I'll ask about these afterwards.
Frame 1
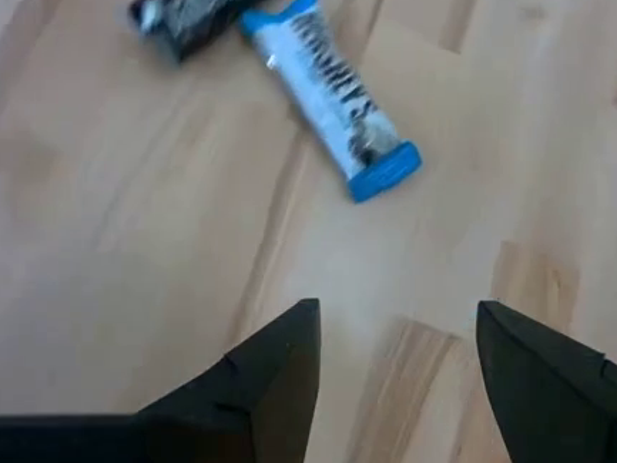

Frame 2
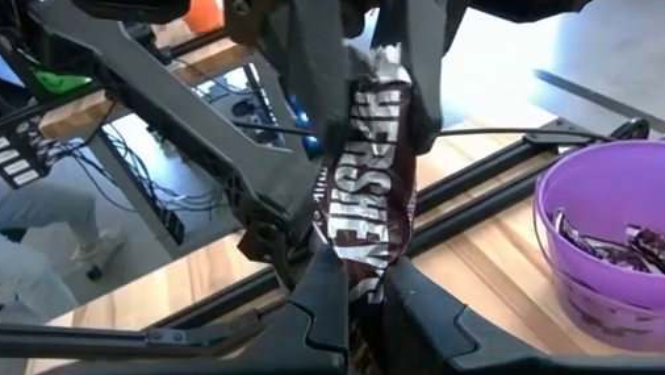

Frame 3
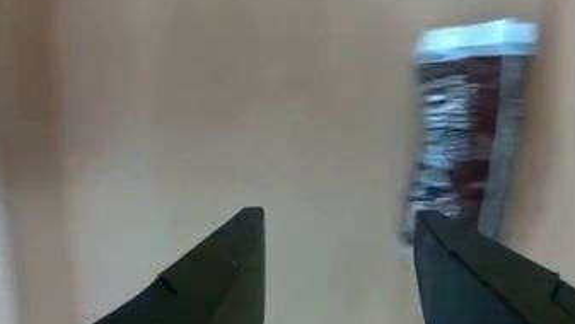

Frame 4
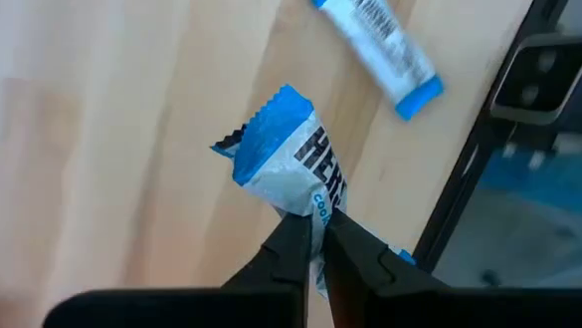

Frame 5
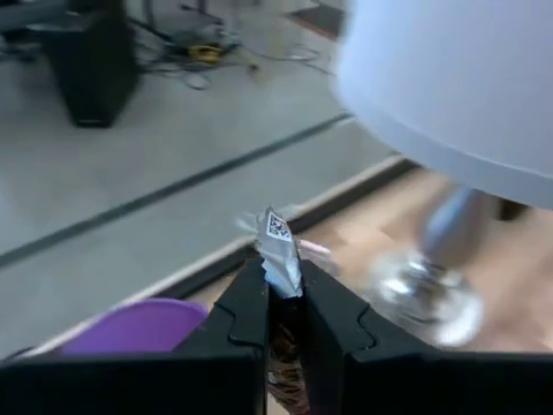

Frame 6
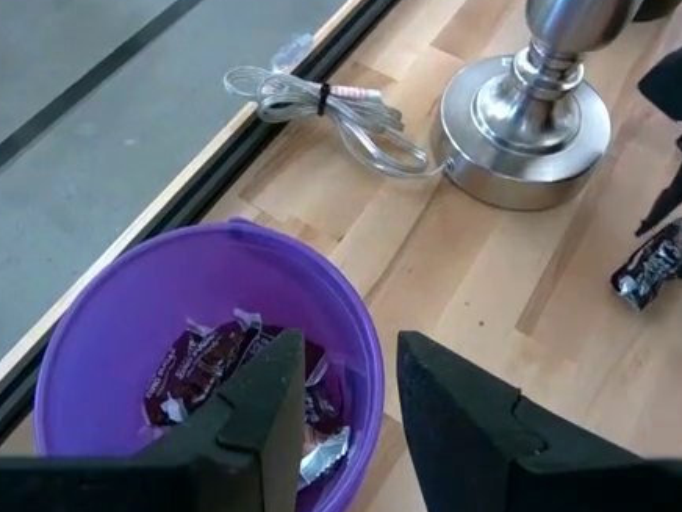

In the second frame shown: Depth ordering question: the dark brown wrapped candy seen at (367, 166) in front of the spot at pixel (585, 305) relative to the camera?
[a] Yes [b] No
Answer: a
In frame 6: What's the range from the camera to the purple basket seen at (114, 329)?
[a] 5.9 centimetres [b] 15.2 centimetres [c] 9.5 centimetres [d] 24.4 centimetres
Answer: d
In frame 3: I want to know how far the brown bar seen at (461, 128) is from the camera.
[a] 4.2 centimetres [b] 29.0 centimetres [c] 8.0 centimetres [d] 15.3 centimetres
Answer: d
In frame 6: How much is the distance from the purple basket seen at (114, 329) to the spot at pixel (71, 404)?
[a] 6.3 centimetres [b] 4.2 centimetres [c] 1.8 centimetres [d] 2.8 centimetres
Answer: b
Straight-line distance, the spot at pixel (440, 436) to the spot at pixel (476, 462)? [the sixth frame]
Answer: 1.2 centimetres
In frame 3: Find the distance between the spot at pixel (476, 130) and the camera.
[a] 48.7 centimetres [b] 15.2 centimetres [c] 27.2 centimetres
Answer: b
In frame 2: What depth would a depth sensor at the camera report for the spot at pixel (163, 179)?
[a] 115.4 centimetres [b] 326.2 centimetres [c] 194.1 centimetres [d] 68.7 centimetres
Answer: c
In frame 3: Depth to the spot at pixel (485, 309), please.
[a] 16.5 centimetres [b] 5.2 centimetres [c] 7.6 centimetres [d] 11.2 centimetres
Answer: c
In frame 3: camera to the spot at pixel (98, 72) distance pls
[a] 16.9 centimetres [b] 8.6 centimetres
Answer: a
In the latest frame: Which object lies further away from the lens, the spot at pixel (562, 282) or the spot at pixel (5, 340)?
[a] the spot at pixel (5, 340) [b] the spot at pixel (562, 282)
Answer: a
